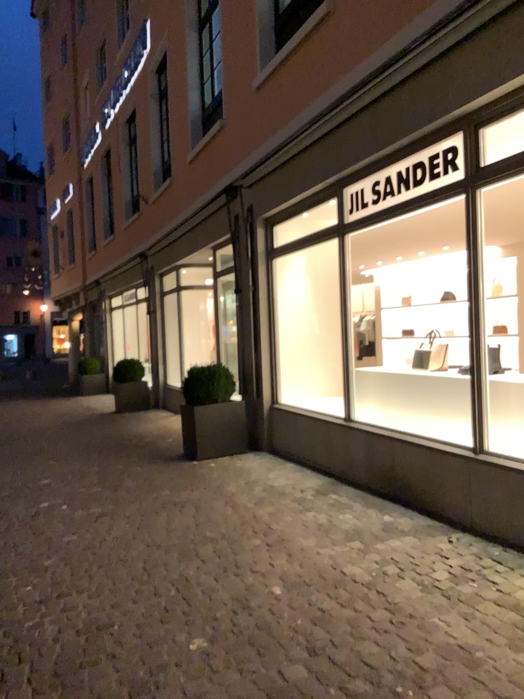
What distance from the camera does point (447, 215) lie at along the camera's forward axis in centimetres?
426

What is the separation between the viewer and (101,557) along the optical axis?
11.7ft

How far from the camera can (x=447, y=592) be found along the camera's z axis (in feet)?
9.06

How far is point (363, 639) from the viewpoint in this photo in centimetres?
242

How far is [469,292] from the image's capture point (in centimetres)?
360

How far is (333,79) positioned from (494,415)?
9.73 ft

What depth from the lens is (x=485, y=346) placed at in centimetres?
362

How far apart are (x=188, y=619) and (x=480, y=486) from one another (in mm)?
1928

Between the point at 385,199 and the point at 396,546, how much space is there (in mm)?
2571

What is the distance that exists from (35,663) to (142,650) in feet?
1.45

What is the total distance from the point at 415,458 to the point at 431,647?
194cm

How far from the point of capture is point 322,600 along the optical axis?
2771mm

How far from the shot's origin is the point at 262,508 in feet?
14.2

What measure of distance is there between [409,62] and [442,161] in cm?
65

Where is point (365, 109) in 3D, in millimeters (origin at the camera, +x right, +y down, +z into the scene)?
(791, -1754, 4379)

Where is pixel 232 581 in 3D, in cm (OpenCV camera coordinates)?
(-15, 126, 305)

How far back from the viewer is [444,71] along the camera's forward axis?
3.53 meters

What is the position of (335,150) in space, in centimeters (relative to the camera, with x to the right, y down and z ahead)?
(63, -160, 485)
